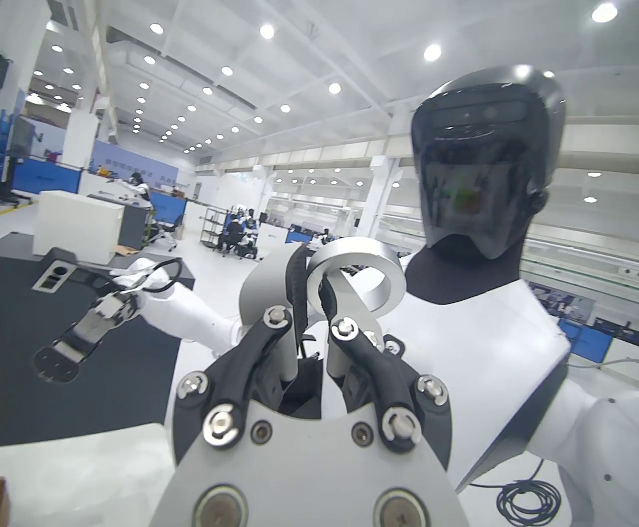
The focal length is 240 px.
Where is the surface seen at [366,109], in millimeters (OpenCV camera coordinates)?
(1318, -3786, 5620)

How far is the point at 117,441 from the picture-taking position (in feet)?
1.676

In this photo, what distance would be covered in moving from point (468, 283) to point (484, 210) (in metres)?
0.094

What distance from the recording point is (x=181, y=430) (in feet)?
0.205

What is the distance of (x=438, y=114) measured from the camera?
10.35 inches

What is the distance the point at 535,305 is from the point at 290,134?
8375mm

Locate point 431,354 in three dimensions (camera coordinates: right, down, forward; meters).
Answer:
(0.132, 0.096, 0.259)

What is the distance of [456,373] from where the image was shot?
0.243 metres

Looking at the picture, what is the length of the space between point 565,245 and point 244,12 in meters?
8.754

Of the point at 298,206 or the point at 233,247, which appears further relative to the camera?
the point at 298,206

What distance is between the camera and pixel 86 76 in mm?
5235

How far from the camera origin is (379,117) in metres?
5.803

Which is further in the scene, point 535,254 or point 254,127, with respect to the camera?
point 254,127

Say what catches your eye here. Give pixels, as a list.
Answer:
- silver metal ring [354,279]

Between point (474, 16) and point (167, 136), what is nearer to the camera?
point (474, 16)

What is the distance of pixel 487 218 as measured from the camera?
0.285 m

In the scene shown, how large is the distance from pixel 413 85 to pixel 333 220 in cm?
401.2

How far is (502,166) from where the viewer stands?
0.249m
